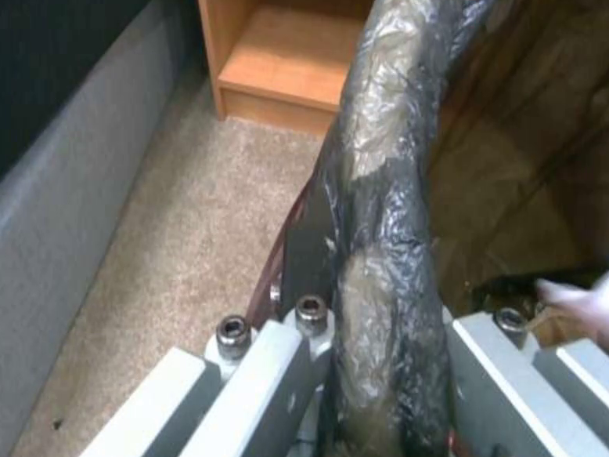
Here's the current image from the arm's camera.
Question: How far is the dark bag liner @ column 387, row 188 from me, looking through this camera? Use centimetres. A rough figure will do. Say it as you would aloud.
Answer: ten centimetres

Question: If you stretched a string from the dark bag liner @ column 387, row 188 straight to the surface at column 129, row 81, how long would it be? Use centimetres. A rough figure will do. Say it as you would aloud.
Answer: forty-four centimetres

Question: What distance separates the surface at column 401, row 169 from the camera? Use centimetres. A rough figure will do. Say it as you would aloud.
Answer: ten centimetres

